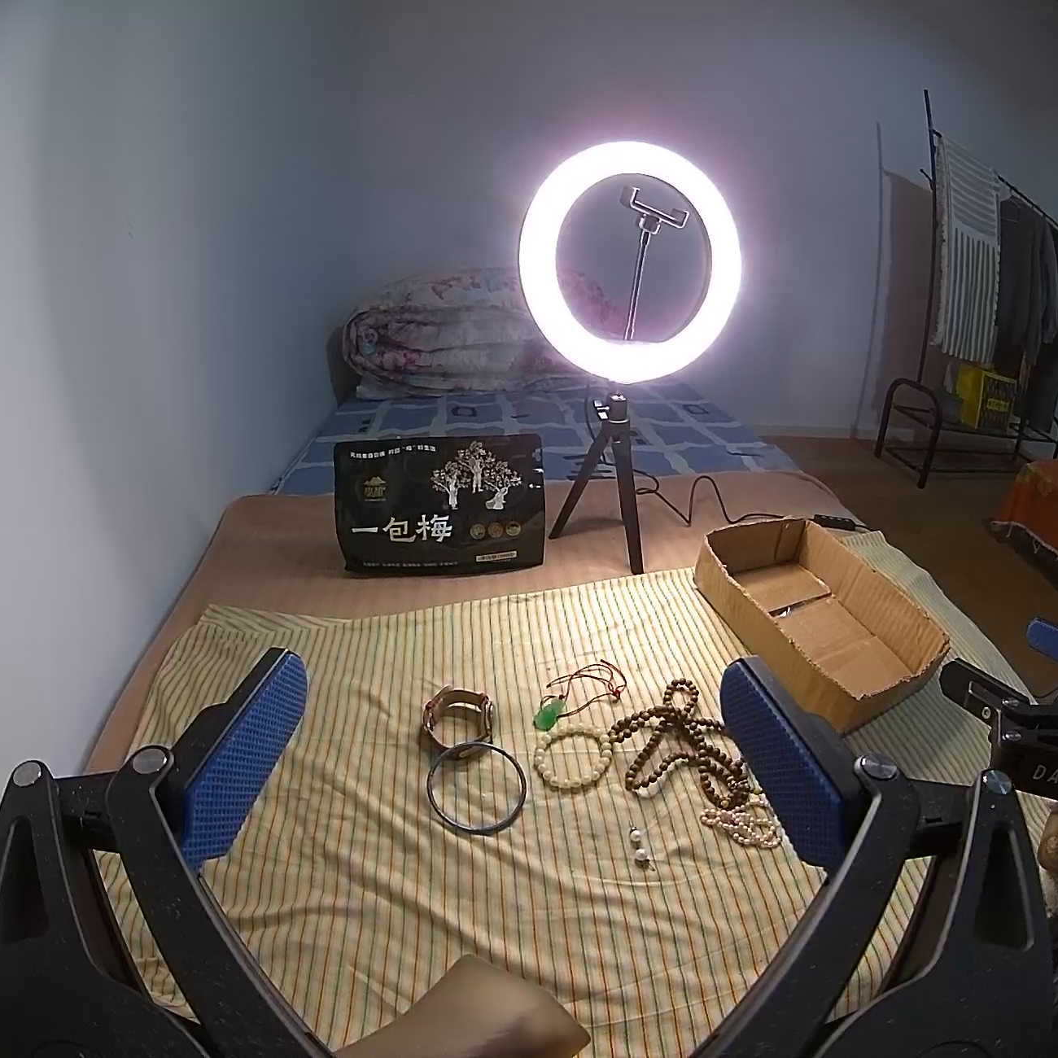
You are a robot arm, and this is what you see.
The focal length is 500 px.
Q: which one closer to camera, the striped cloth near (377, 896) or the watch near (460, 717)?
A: striped cloth
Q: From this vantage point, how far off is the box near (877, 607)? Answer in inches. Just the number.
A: 16.9
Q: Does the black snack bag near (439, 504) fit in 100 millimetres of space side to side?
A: No
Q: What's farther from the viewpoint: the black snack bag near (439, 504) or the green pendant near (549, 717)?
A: black snack bag
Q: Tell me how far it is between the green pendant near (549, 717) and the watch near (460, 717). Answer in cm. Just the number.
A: 7.4
